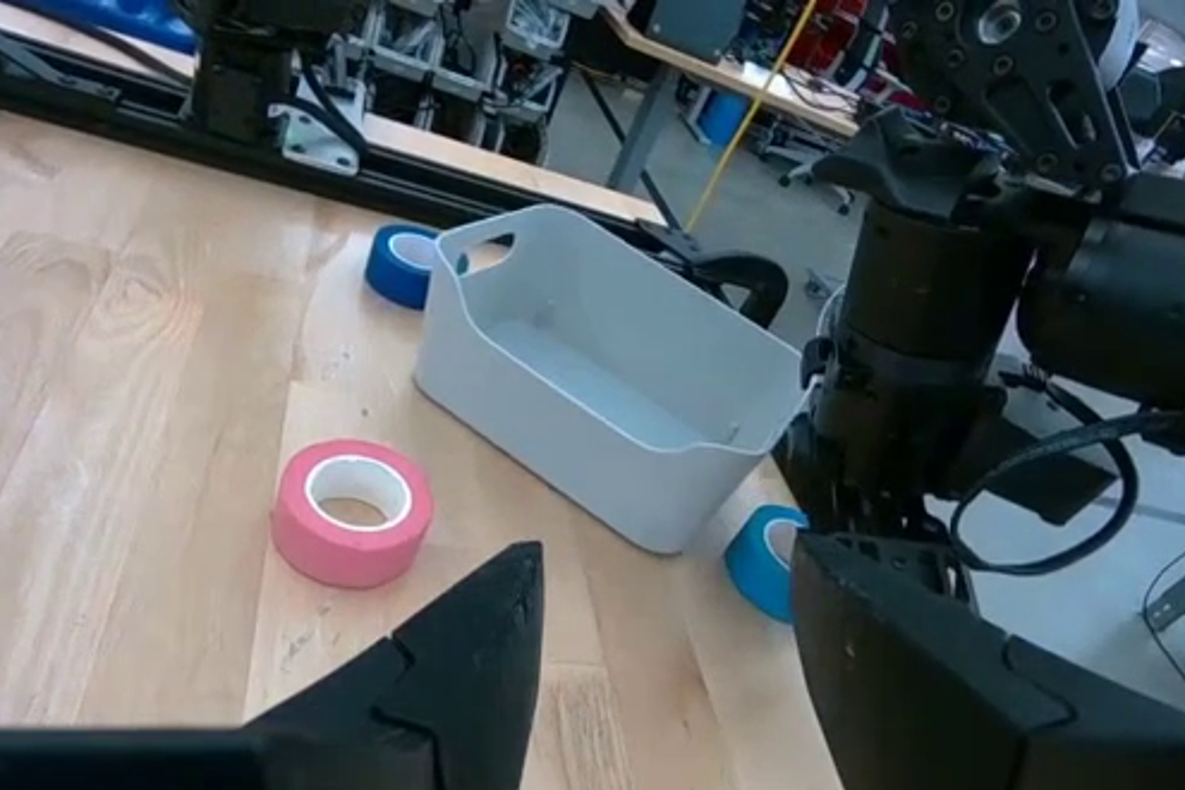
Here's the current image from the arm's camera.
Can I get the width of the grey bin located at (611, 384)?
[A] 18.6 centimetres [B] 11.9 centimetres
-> A
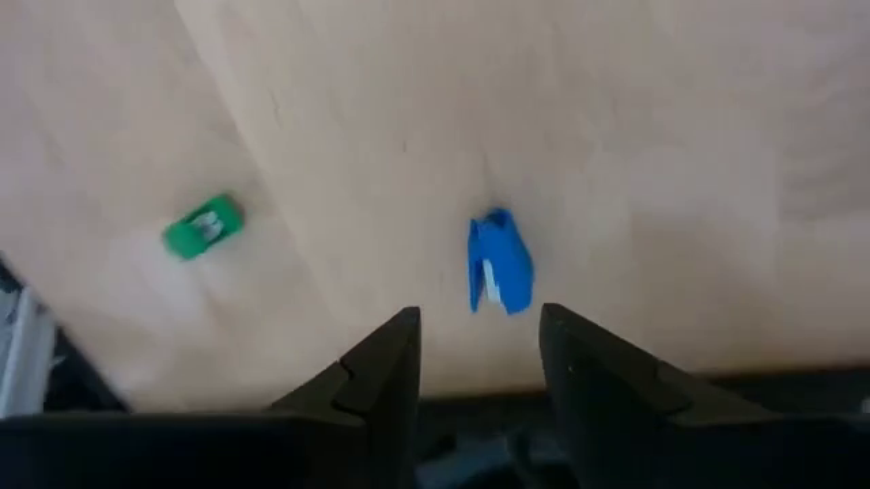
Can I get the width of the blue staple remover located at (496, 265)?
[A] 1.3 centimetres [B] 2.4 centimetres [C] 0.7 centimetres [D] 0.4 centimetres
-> B
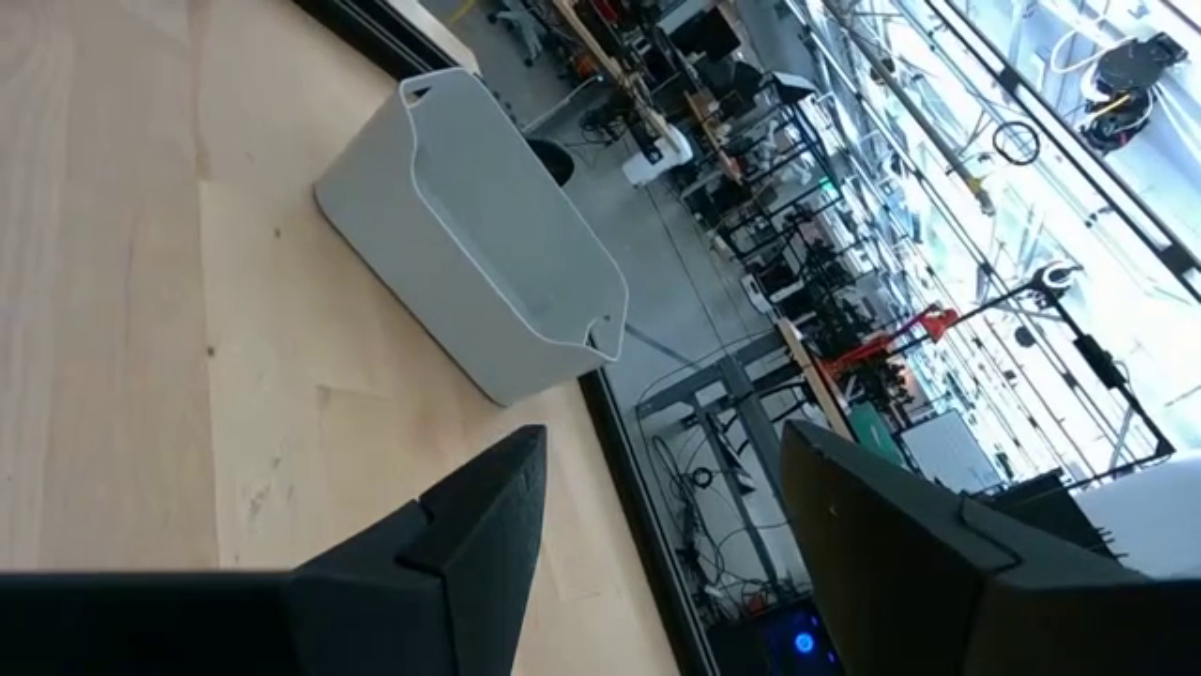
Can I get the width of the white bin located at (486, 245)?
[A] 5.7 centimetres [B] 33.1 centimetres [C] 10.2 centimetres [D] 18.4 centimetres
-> D
